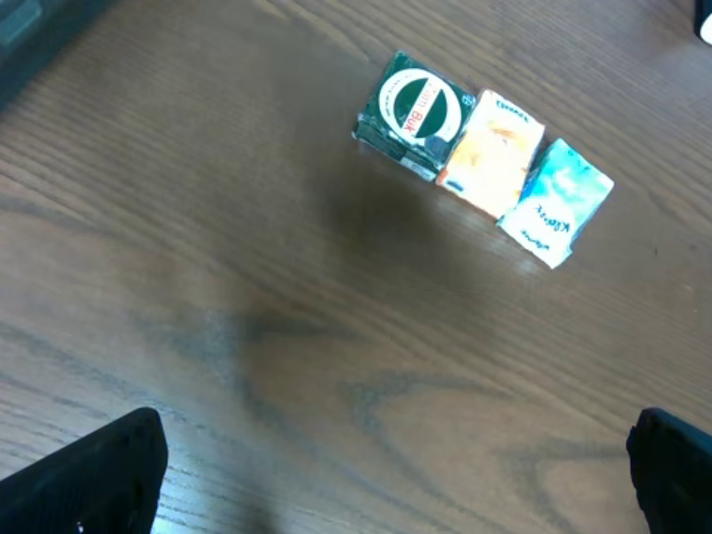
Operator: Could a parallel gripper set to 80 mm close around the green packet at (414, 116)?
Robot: yes
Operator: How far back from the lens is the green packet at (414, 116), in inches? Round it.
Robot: 12 in
